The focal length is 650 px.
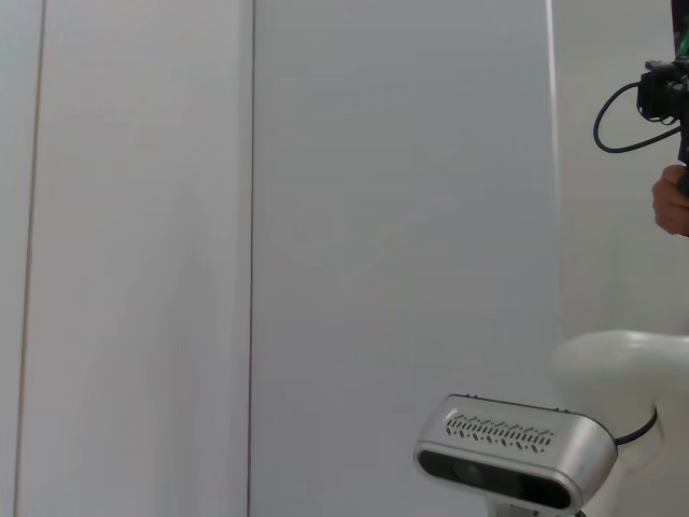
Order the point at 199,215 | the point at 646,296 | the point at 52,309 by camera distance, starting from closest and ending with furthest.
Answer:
the point at 52,309 < the point at 199,215 < the point at 646,296

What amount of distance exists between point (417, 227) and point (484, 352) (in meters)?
0.166

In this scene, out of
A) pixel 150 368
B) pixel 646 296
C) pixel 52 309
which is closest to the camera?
pixel 52 309

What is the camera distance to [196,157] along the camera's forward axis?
748 millimetres

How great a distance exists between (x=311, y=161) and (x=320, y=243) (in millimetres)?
112

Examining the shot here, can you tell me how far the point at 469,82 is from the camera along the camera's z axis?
2.598 feet

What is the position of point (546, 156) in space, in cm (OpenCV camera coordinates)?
(23.7, -11.9, 74.7)

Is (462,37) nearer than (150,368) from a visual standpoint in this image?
No

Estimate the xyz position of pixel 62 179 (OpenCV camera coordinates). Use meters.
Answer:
(-0.222, -0.067, 0.536)

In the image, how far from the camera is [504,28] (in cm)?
78.8

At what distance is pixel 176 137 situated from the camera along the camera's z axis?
711 mm

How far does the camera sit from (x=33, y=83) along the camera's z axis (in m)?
0.516

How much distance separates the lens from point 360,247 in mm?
808

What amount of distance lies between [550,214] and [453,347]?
18.4cm

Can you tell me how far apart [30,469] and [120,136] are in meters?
0.301

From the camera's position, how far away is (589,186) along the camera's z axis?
1.528 m

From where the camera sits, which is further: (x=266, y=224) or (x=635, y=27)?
(x=635, y=27)

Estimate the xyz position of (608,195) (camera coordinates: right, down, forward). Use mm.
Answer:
(621, -151, 1514)

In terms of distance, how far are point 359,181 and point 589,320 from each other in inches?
34.57

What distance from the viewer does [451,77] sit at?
0.802 metres

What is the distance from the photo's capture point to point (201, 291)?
734 millimetres

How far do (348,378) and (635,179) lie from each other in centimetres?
103.0
